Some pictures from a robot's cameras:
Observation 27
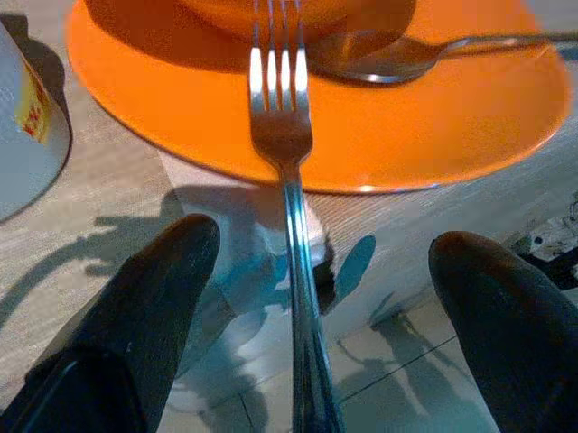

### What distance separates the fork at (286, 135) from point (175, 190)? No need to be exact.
About 2 inches

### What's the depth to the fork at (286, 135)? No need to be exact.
About 6 inches

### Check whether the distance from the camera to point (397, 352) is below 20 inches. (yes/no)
No

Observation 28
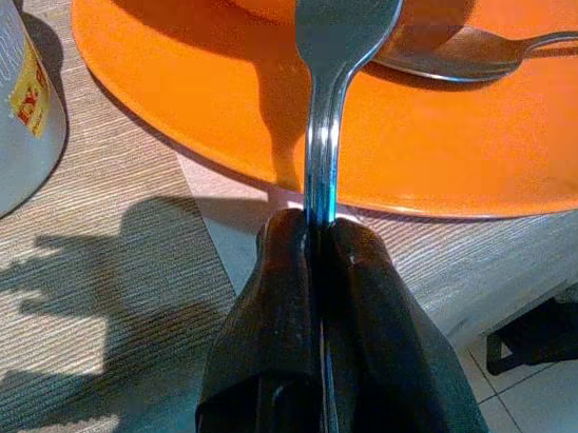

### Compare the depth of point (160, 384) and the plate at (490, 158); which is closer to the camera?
Point (160, 384)

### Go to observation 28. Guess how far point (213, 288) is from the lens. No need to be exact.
About 5 inches

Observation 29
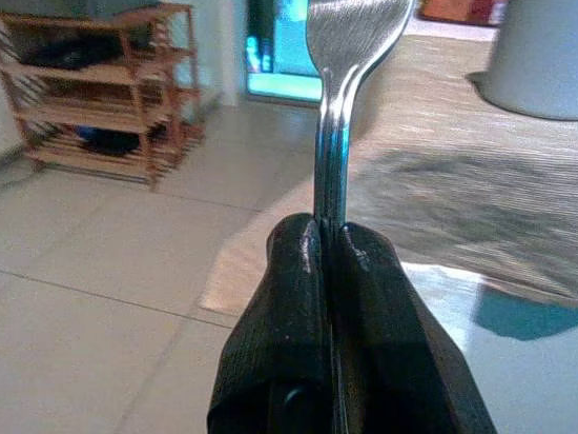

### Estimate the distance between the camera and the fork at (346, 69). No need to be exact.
About 4 inches

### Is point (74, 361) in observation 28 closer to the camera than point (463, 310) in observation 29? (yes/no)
Yes

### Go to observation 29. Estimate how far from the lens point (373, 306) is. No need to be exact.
About 3 inches

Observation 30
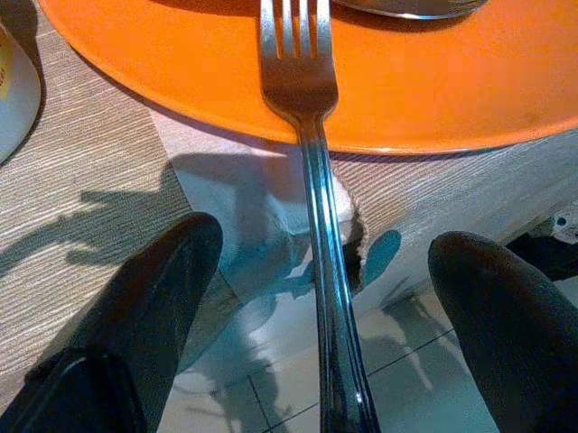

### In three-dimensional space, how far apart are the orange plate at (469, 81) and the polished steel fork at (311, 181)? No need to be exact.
About 3 inches

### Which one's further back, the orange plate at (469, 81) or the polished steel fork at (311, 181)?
The orange plate

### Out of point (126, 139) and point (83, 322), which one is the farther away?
Point (126, 139)

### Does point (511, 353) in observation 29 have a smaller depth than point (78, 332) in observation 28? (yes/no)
No

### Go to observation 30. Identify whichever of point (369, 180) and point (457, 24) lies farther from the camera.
Point (457, 24)

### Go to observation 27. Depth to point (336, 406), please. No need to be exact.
About 3 inches

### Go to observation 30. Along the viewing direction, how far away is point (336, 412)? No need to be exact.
About 3 inches

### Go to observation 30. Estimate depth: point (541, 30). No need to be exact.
About 6 inches

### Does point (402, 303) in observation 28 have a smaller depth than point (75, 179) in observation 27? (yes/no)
Yes

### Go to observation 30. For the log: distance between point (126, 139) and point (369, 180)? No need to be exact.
About 3 inches

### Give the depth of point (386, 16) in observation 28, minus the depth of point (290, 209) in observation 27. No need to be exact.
-1 inch

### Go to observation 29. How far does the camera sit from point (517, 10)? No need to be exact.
About 10 inches

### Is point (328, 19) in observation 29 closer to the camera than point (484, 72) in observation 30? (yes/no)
Yes

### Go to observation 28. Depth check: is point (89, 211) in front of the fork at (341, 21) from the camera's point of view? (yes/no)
No

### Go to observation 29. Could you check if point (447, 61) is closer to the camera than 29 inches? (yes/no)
Yes

